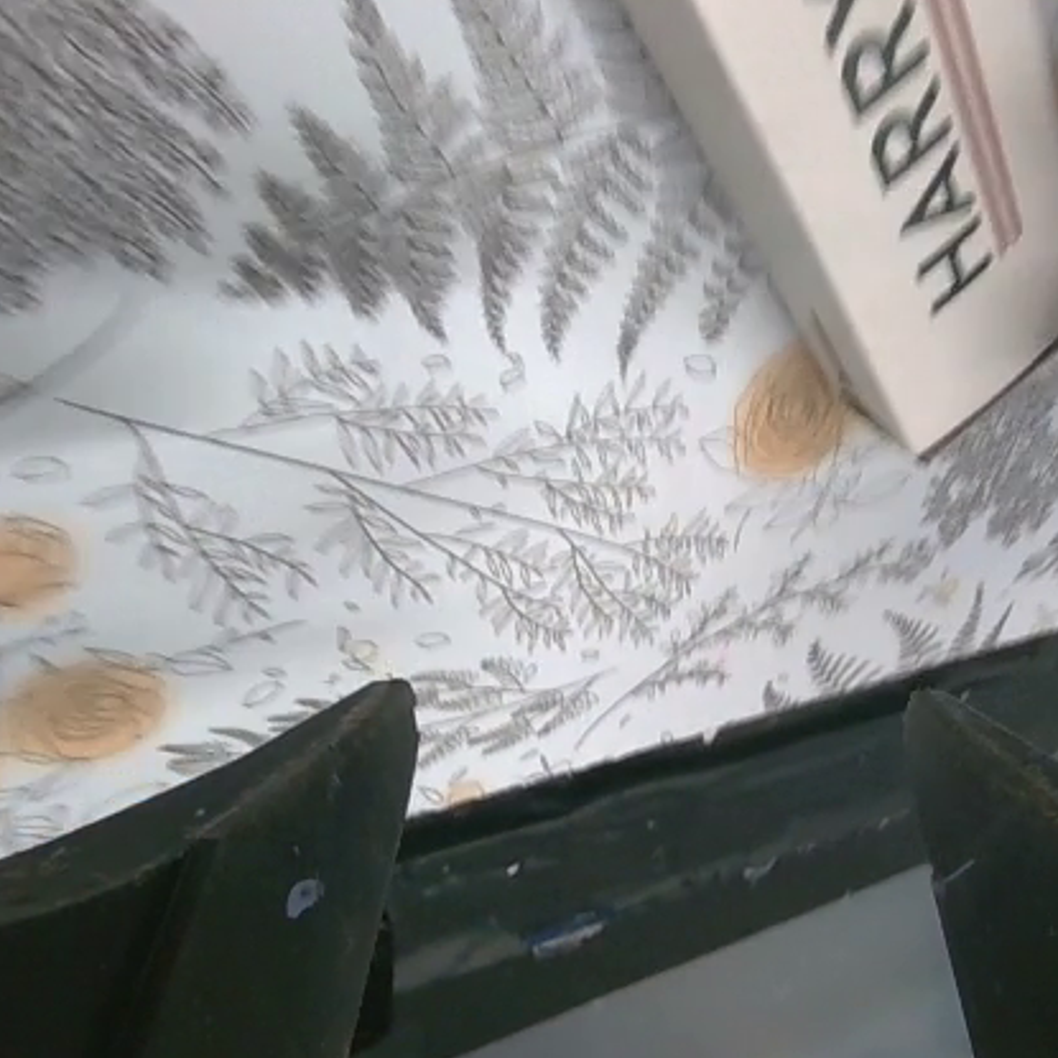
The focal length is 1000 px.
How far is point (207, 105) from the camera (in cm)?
15.1
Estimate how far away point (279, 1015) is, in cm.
9.9
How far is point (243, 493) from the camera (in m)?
0.192
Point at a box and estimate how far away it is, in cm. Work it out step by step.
Position in the image: (870, 105)
Edges: (745, 220), (1050, 54)
Apparent size = √((1050 - 745)² + (220 - 54)²) = 347 px
Actual size ≈ 6.2 cm
Depth = focal length · actual size / apparent size = 1000 · 6.2 / 347 = 17.9 cm
